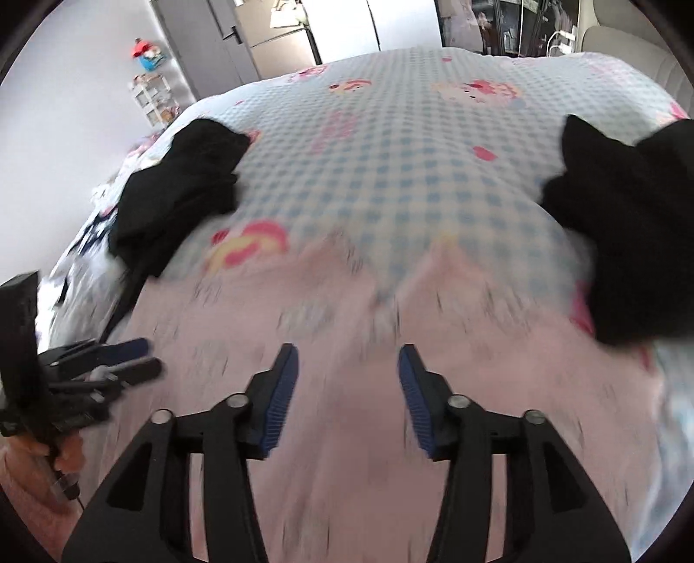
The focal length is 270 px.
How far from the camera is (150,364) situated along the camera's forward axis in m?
0.192

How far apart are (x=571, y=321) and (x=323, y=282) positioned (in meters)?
0.221

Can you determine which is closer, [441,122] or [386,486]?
[386,486]

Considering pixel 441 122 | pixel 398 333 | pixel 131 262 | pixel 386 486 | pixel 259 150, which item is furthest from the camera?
pixel 259 150

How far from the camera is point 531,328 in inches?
6.48

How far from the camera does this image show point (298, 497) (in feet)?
0.429

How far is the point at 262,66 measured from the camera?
4.809 ft

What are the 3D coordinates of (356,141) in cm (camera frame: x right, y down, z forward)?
(1.7, -22.0, 37.8)

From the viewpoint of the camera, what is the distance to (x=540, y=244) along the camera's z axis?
20.1cm

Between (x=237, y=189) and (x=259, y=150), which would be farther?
(x=259, y=150)

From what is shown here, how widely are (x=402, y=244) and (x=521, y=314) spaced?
12.2 cm

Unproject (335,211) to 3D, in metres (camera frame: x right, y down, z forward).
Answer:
(-0.012, -0.078, 0.290)

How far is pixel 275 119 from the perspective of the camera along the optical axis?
55.7 cm

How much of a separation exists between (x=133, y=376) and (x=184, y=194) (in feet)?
0.840

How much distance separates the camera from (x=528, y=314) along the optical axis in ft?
0.564

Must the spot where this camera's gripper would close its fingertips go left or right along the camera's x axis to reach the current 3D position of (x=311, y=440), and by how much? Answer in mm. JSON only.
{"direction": "left", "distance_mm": 24}

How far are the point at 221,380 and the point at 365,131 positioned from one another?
0.415 m

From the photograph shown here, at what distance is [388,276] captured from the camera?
223 millimetres

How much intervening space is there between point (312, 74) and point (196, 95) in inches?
82.27

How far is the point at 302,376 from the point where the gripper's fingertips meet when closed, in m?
0.074

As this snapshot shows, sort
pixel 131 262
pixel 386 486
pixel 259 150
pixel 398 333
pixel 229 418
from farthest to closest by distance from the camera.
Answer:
1. pixel 259 150
2. pixel 131 262
3. pixel 398 333
4. pixel 386 486
5. pixel 229 418

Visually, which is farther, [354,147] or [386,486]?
[354,147]

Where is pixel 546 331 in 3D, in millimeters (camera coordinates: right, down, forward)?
(154, 38, 160)

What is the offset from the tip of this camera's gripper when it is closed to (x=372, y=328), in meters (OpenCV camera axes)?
(0.019, -0.002, 0.069)

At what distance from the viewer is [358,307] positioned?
0.212 metres

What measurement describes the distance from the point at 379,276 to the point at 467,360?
10.0 centimetres

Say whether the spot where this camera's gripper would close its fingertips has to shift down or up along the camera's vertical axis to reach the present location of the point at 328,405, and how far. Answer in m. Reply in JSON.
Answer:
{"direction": "down", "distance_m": 0.048}
